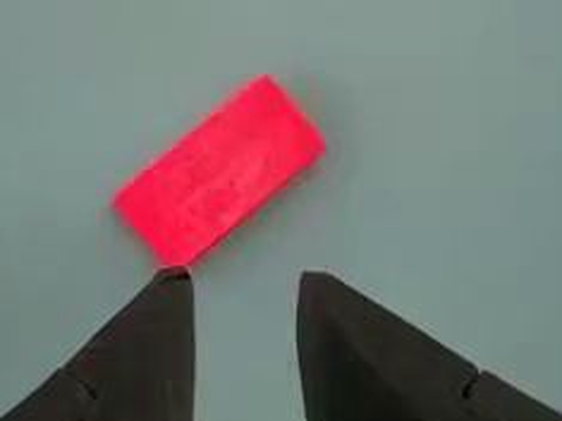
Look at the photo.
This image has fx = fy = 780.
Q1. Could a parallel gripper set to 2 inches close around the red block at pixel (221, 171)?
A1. Yep

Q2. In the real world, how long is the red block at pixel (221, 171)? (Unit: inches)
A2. About 2.4 inches

